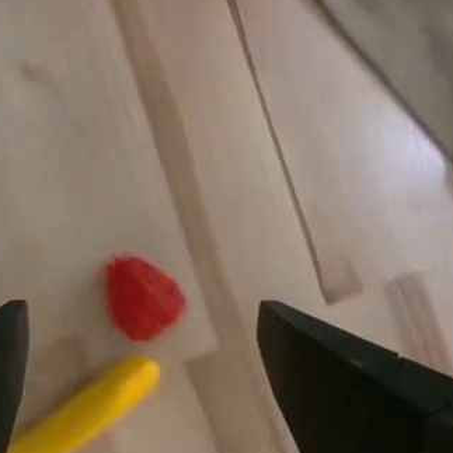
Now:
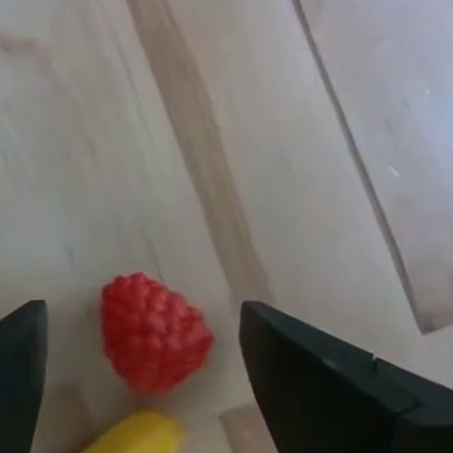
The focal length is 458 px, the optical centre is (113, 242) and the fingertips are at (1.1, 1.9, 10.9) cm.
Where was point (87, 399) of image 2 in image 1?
[86, 347]
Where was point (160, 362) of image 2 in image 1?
[147, 318]
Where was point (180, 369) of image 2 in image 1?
[162, 324]
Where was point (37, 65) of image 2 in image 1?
[54, 94]
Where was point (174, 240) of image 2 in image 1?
[156, 230]
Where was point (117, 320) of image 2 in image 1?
[114, 287]
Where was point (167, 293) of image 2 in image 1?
[153, 269]
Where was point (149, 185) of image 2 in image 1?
[138, 189]
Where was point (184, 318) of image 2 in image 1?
[166, 288]
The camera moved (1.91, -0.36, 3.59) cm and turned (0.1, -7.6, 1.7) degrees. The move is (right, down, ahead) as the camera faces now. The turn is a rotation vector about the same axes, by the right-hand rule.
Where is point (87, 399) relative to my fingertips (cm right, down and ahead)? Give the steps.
Match in image 1: (86, 347)
Lens distortion: small
Without the rotation = (86, 347) rotated by (-0.1, 7.6, -1.7) degrees = (150, 348)
Parallax in x = 150 - 87 = 63 px
Pixels from centre = 150 - 113 = 37 px
Depth = (focal length · move right - pixels from centre · move ahead) / parallax = (458 · 1.91 - 37 · 3.59) / 63 = (874.78 - 132.83) / 63 = 741.95 / 63 = 11.8 cm
Right of the camera = (x - centre x) · depth / focal length = (87 - 113) · 11.8 / 458 = -0.7 cm
Down from the camera = (y - centre y) · depth / focal length = (399 - 242) · 11.8 / 458 = 4.0 cm
Offset = (right, down, depth) - fingertips = (-0.7, 4.0, 11.8) - (1.1, 1.9, 10.9) = (-1.8, 2.1, 0.9) cm
Is that point where the fingertips would close? no
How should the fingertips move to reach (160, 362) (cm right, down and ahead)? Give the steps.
Match in image 1: (147, 318)
Lens distortion: small
Without the rotation = (147, 318) rotated by (-0.1, 7.6, -1.7) degrees = (211, 318)
Parallax in x = 211 - 160 = 51 px
Pixels from centre = 211 - 113 = 98 px
Depth = (focal length · move right - pixels from centre · move ahead) / parallax = (458 · 1.91 - 98 · 3.59) / 51 = (874.78 - 351.82) / 51 = 522.96 / 51 = 10.3 cm
Right of the camera = (x - centre x) · depth / focal length = (160 - 113) · 10.3 / 458 = 1.1 cm
Down from the camera = (y - centre y) · depth / focal length = (362 - 242) · 10.3 / 458 = 2.7 cm
Offset = (right, down, depth) - fingertips = (1.1, 2.7, 10.3) - (1.1, 1.9, 10.9) = (0.0, 0.8, -0.6) cm
Is that point where the fingertips would close? yes
